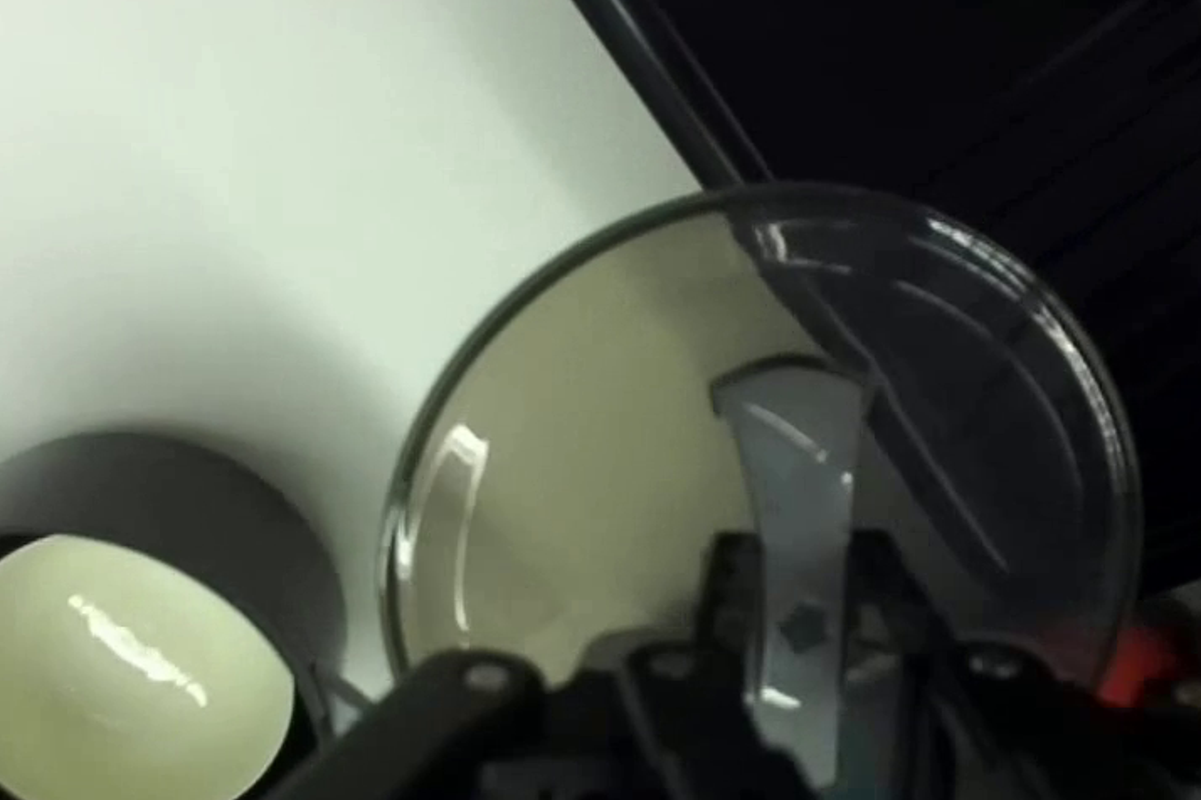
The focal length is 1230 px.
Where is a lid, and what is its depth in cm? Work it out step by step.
Position in the image: (653, 415)
Endpoints: (412, 433), (1123, 431)
Span in the image = sqrt((1123 - 412)**2 + (433 - 431)**2) = 711 px
Physical span ~ 10.7 cm
Depth = focal length * physical span / span in the image = 1230 * 10.7 / 711 = 18.5 cm
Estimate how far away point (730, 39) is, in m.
0.29
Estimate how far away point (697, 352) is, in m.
0.18
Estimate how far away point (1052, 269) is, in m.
0.31
